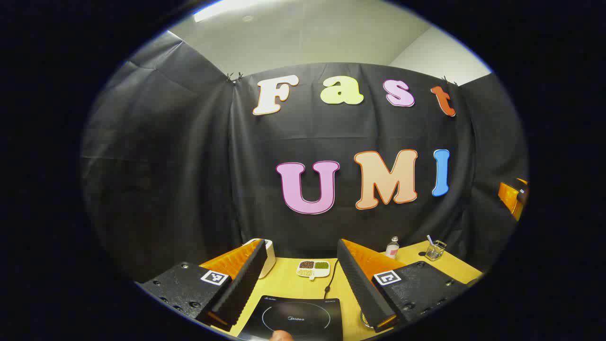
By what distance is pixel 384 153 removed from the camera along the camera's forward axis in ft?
2.078

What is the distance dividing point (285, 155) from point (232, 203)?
1.414ft

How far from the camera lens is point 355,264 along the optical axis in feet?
0.311

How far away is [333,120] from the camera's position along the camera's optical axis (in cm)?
68.0

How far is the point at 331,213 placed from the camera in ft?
2.224

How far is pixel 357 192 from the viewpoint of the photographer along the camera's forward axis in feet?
2.167

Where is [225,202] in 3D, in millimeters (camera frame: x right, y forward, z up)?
(-417, 712, -178)

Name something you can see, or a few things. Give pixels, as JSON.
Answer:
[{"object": "induction cooktop", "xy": [296, 319]}]

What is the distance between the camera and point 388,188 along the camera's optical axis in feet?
2.053

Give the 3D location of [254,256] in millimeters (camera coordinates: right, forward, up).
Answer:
(-43, 109, -83)

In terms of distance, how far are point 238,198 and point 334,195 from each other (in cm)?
50.8

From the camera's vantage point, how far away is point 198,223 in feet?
1.650

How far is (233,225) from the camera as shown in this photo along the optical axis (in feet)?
2.422

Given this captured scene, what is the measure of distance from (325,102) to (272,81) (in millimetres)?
371

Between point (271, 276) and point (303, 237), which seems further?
point (303, 237)

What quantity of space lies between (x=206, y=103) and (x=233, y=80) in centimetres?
37.4

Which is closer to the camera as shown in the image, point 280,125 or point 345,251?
point 345,251

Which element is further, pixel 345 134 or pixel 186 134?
pixel 345 134
